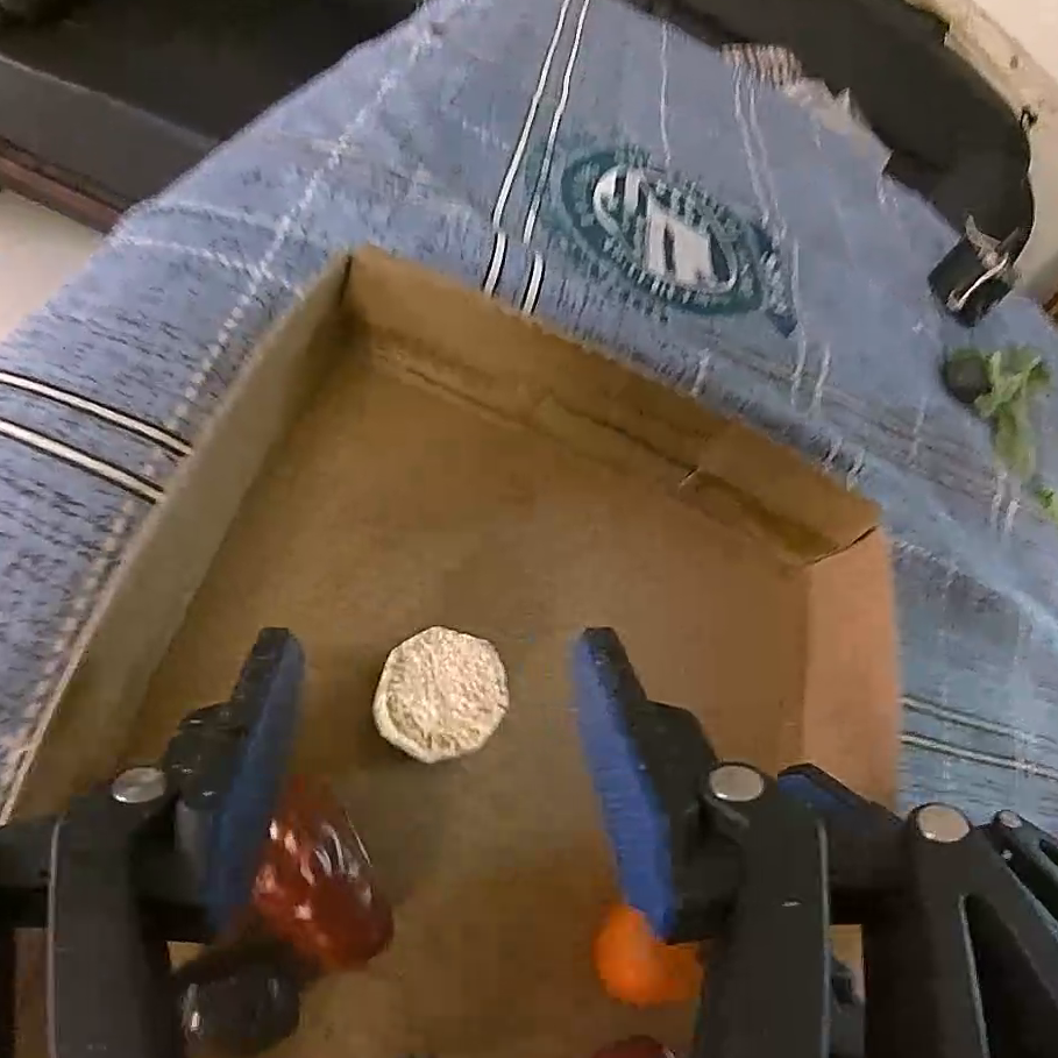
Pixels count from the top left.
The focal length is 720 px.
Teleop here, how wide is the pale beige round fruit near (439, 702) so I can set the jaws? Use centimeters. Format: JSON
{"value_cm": 2.8}

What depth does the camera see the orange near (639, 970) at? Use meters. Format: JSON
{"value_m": 0.129}

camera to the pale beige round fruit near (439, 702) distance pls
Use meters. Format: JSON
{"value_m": 0.149}

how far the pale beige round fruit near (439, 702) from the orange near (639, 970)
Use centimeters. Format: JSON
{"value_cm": 8.2}

